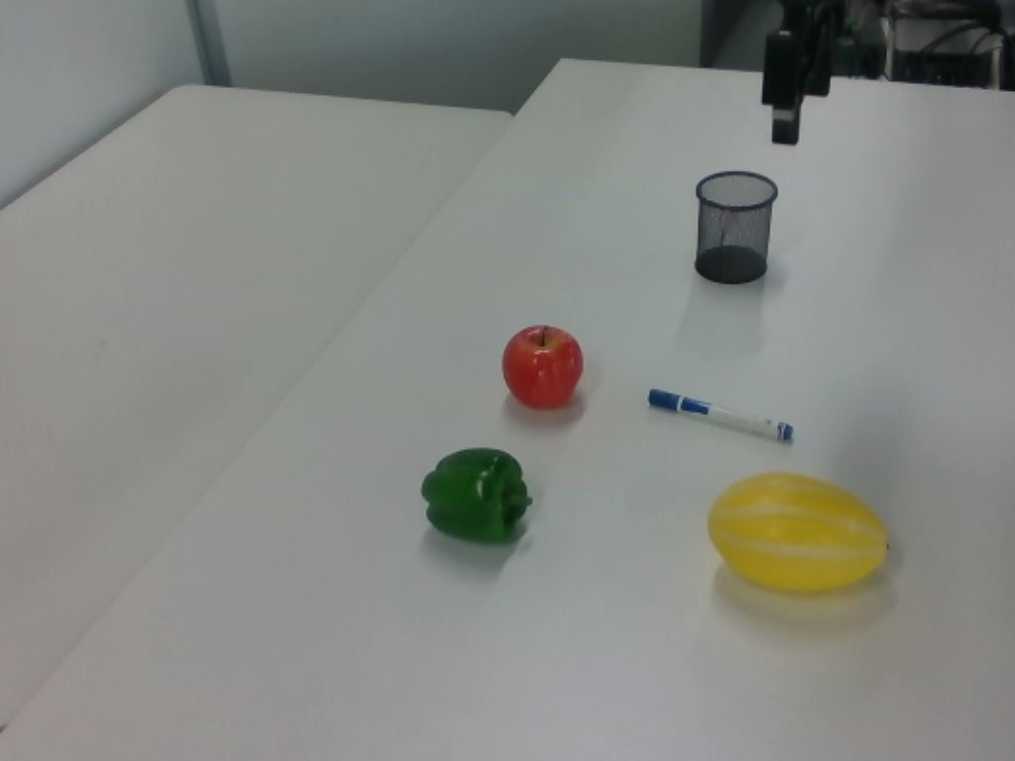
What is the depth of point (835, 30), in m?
0.991
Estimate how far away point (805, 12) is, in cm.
93.2
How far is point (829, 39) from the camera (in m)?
1.004
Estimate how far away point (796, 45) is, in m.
0.918
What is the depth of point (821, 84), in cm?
104.8
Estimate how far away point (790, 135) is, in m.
0.981
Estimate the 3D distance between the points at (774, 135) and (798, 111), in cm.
2.7
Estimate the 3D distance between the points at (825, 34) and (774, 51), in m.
0.058
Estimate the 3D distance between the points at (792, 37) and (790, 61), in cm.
1.8
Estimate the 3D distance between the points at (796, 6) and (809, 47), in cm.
3.9
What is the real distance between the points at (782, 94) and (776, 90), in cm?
1.5
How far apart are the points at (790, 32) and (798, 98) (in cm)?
5.5
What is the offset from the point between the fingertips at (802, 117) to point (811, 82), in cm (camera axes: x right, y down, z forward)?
1.5, -3.6, 2.3
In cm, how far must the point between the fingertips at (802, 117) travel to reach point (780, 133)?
5.6
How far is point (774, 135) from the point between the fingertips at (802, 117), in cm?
5.8
